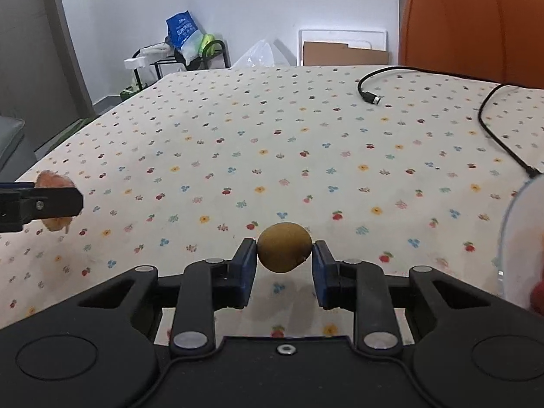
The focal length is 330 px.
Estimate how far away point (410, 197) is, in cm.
21.6
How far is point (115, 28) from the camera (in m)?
2.044
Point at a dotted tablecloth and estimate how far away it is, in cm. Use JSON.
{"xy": [277, 142], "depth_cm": 29.7}
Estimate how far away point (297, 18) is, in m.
1.600
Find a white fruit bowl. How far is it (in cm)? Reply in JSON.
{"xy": [538, 195], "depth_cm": 15.3}
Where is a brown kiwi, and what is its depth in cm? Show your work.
Location: (284, 247)
Edge pixels: (273, 224), (295, 268)
Size in the image = sqrt((295 - 273)**2 + (268 - 224)**2) = 49 px
Actual size ~ 2.1 cm
Distance from the camera = focal length * actual size / size in the image = 330 * 2.1 / 49 = 14.1 cm
